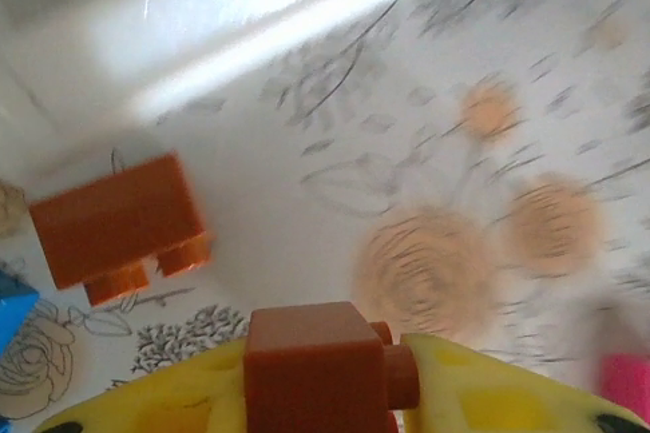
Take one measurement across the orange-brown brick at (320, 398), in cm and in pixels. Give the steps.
True size ≈ 2.4 cm
Endpoints: (246, 401), (417, 395)
Size in the image = sqrt((417 - 246)^2 + (401 - 395)^2) = 171 px
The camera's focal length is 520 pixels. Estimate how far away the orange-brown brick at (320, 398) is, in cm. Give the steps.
Distance = focal length * true size / size in the image = 520 * 2.4 / 171 = 7.3 cm
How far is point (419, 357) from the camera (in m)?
0.08
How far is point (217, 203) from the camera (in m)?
0.14
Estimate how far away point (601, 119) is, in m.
0.16
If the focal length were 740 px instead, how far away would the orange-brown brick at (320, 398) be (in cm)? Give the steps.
Distance = focal length * true size / size in the image = 740 * 2.4 / 171 = 10.4 cm
